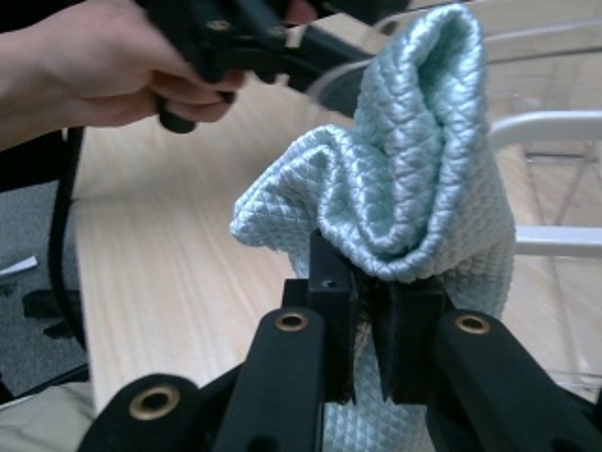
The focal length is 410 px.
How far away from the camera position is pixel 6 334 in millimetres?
1071

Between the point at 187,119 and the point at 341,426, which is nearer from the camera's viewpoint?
the point at 341,426

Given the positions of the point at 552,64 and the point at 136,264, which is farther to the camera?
the point at 552,64

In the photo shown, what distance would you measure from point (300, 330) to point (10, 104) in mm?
229

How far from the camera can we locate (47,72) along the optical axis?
0.203m

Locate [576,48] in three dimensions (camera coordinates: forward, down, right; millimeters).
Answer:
(369, -166, 258)

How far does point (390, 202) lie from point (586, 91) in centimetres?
33.5

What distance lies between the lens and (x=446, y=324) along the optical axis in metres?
0.067

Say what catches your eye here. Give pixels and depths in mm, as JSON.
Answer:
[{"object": "cloth", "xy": [409, 189], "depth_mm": 75}]

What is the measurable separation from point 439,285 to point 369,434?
38 mm

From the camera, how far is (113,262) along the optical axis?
258 mm

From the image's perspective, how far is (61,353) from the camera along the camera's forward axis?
3.308 ft

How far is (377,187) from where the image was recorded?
81 millimetres

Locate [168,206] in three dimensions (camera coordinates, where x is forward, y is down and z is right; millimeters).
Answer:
(289, -14, -92)

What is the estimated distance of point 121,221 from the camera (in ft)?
0.935

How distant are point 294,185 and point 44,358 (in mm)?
1148

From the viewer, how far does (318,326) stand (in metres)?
0.068

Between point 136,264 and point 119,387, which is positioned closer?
point 119,387
